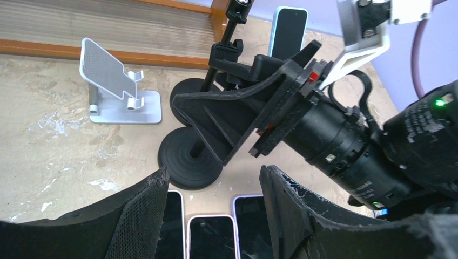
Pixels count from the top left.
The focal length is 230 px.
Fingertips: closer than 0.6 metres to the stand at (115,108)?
yes
